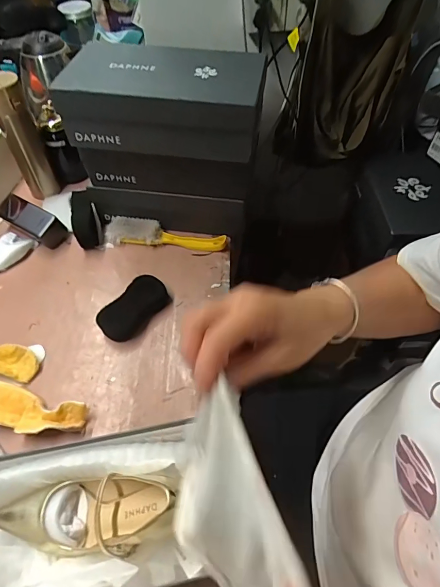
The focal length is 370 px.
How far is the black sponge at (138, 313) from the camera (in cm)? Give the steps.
Opposite edges: (105, 336), (162, 282)
Actual size ≈ 13.2 cm
Size in pixels = sqrt((162 - 105)^2 + (336 - 282)^2) = 79 px
Distance = focal length * actual size / size in pixels = 370 * 13.2 / 79 = 61.8 cm
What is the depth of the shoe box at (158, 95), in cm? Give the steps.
Opposite edges: (49, 92), (260, 108)
Actual size ≈ 33.6 cm
Size in pixels = sqrt((260 - 49)^2 + (108 - 92)^2) = 212 px
Distance = focal length * actual size / size in pixels = 370 * 33.6 / 212 = 58.6 cm
